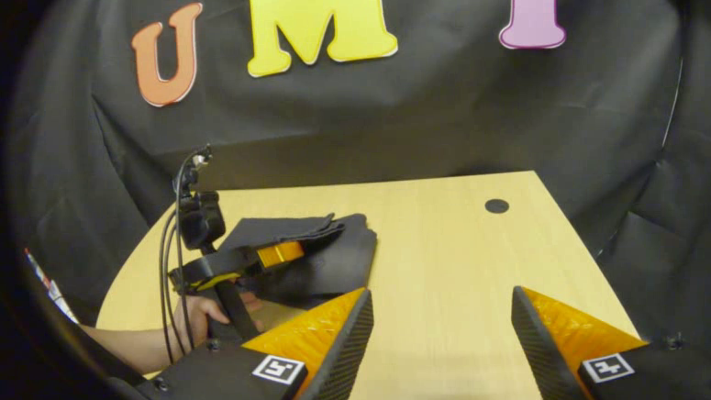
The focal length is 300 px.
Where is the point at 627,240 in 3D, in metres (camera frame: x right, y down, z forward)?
(0.847, 0.183, 0.635)

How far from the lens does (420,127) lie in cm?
64.2

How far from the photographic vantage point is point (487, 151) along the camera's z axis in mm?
644

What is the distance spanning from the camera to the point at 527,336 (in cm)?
10.3

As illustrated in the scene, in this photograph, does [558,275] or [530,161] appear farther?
[530,161]

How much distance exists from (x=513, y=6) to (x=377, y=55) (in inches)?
12.08

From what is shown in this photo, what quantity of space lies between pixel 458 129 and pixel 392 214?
269 millimetres

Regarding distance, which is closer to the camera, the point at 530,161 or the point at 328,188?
the point at 530,161

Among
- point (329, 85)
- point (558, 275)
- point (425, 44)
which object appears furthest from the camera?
point (329, 85)

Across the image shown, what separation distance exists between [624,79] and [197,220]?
85.9 centimetres

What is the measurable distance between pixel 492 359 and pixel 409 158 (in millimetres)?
539

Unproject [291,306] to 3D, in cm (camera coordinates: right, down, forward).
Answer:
(-12.5, 21.3, 48.9)

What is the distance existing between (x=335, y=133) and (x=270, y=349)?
0.645 metres

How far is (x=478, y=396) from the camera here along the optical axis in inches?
11.02

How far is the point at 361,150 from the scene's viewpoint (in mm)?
719

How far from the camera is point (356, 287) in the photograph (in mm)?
475

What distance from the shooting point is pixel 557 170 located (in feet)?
2.020

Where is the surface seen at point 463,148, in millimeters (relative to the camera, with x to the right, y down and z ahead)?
(255, -140, 653)

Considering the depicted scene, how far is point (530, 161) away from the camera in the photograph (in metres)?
0.626

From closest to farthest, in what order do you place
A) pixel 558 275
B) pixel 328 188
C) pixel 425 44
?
pixel 558 275 < pixel 425 44 < pixel 328 188

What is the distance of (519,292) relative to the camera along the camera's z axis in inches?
4.93

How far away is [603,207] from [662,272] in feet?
1.057
